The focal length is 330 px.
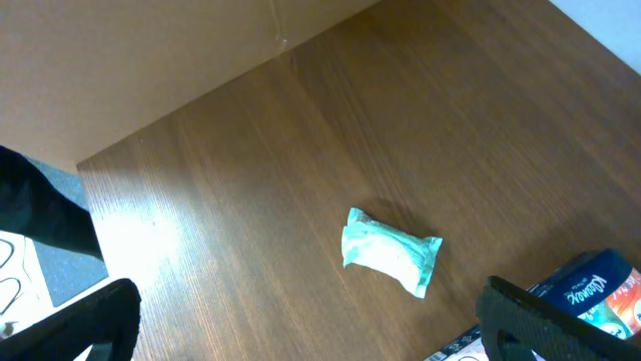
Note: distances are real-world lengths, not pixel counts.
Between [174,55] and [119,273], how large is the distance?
1.032ft

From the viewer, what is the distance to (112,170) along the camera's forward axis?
0.511 metres

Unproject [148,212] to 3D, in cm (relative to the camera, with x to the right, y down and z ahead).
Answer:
(-25.7, 4.6, 48.1)

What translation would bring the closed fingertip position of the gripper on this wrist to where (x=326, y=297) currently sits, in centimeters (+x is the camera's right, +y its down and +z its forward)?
(0.7, 11.4, 31.8)

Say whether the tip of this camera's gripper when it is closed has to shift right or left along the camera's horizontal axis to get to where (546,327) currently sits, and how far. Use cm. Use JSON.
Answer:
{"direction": "right", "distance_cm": 4.6}

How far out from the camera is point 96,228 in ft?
1.577

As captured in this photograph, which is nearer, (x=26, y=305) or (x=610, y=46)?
(x=610, y=46)

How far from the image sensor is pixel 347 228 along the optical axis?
16.49 inches

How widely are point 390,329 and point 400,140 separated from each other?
0.834 ft

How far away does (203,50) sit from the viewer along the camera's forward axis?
0.468 m

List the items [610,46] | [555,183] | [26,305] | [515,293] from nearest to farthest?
[515,293] < [555,183] < [610,46] < [26,305]

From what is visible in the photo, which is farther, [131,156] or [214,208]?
[131,156]

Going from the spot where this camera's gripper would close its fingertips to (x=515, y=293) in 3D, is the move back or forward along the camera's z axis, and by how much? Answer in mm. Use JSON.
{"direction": "back", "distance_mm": 22}

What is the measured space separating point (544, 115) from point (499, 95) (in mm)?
67

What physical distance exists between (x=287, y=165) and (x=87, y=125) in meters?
0.299

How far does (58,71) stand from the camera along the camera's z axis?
386 mm

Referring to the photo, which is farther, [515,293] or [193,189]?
[193,189]

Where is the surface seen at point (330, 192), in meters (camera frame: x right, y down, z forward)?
(0.012, 0.015, 0.460)

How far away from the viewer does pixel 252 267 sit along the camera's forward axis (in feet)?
1.432

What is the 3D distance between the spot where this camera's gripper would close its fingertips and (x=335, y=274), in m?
0.338

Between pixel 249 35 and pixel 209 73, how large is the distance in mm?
87

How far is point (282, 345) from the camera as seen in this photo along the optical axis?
40.0cm

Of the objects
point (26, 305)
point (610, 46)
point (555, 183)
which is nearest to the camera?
point (555, 183)

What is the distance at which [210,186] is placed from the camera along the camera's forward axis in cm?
48.4

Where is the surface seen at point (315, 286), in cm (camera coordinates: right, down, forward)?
(-0.7, 13.5, 41.9)

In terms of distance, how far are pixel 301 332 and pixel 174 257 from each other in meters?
0.205

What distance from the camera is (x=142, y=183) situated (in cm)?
49.8
